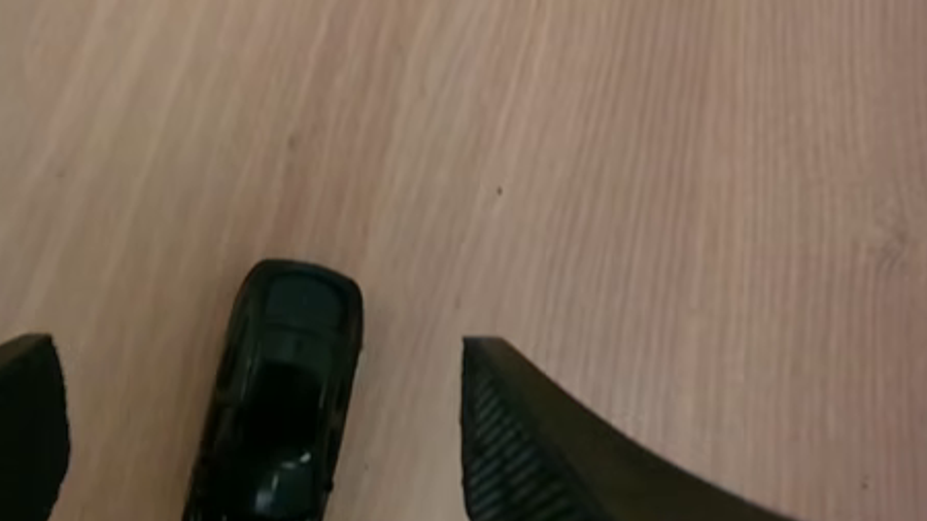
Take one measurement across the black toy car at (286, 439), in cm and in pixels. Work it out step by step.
True size ≈ 2.7 cm
Edge pixels: (207, 420), (339, 452)
Size in pixels = √((339 − 207)² + (452 − 420)²) = 136 px
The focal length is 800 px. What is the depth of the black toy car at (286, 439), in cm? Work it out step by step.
Distance = focal length × true size ÷ size in pixels = 800 × 2.7 ÷ 136 = 15.9 cm
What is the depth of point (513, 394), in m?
0.10
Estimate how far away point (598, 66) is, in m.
0.22
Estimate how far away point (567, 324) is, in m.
0.19
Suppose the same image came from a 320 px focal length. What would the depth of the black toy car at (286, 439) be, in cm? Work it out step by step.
Distance = focal length × true size ÷ size in pixels = 320 × 2.7 ÷ 136 = 6.4 cm
